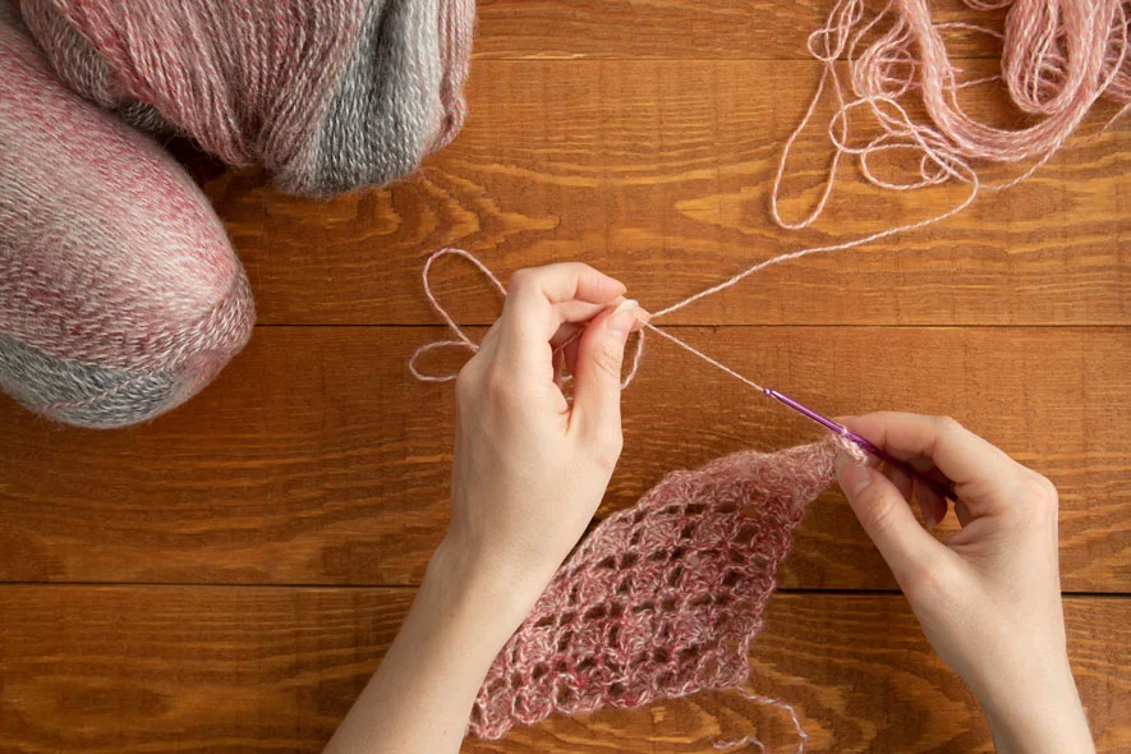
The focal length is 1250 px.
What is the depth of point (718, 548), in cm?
56.7
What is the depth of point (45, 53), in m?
0.52
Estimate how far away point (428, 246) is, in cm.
58.3
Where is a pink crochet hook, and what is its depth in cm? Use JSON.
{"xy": [861, 444], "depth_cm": 53.4}
